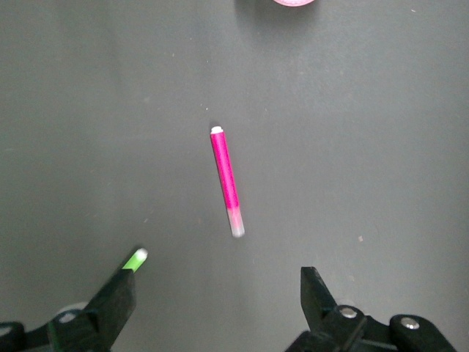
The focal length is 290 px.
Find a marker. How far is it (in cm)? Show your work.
Position in the image: (217, 135)
Endpoints: (215, 127), (240, 236)
Apparent size = √((240 - 215)² + (236 - 127)²) = 112 px
Actual size ≈ 13.7 cm
Depth = focal length × actual size / apparent size = 290 × 13.7 / 112 = 35.5 cm
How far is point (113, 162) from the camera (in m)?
0.348
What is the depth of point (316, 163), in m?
0.337
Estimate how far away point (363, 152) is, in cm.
33.2
